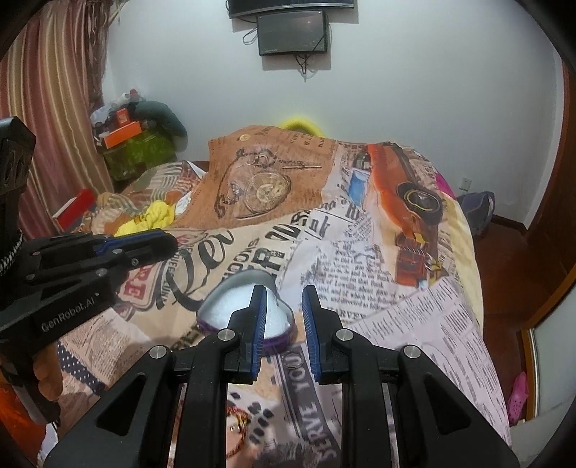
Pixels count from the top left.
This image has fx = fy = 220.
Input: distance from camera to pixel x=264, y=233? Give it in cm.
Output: It's about 34.3 cm away.
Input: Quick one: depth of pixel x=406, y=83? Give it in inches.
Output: I'd say 34.9 in.
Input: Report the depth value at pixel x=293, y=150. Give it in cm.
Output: About 61.0 cm from the camera.
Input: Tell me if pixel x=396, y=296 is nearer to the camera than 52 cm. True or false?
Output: True
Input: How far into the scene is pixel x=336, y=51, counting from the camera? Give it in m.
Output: Estimated at 0.889 m.
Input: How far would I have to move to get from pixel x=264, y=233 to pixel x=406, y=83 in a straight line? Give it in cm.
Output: Around 126.3 cm.
